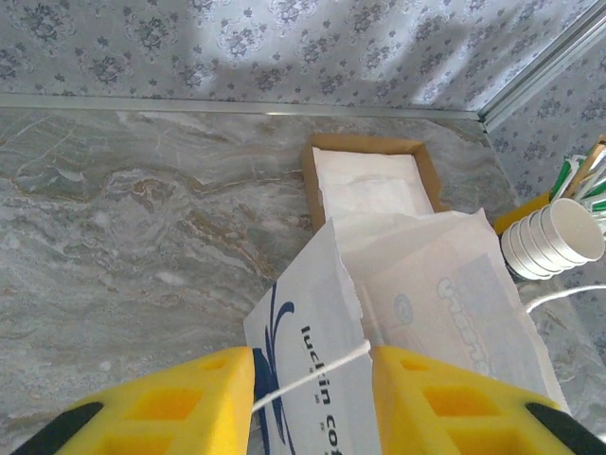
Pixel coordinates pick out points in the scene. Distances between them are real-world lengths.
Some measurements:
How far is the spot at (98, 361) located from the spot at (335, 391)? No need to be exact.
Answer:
My estimate is 12 in.
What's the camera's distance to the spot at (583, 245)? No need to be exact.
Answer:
About 18 in.
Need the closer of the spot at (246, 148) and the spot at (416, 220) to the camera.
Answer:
Going with the spot at (416, 220).
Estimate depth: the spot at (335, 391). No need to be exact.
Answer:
9 in, roughly.
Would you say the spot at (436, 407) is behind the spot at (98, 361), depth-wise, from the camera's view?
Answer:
No
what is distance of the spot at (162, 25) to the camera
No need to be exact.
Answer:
Maybe 18 in.
